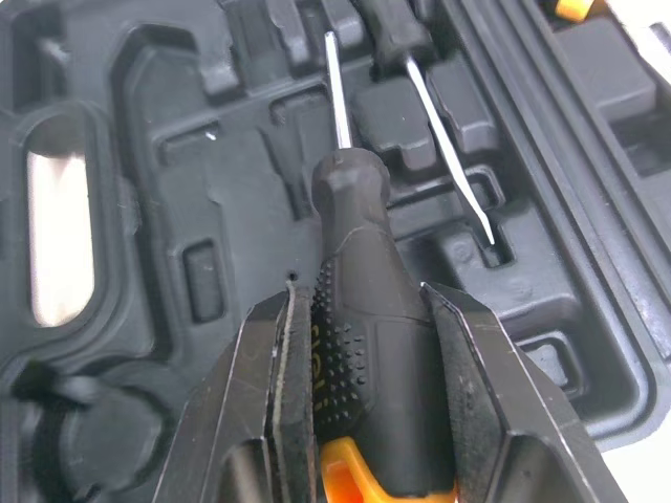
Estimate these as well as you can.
Question: Quick one: the point at <484, 66> or the point at <407, 466>, which is farther out from the camera?
Answer: the point at <484, 66>

Question: Is the camera more than 40 millimetres away from the point at <267, 375>?
Answer: yes

Question: Which is the more distant of the point at <56, 105> and the point at <279, 479>?
Answer: the point at <56, 105>

Question: The point at <517, 267> and the point at <442, 465>: which of them is farther from the lens?
Answer: the point at <517, 267>

Question: Give me the direct distance from the point at <267, 375> to the point at <56, 105>. In mm, please. Spell it out.
Answer: one hundred fifty-four millimetres

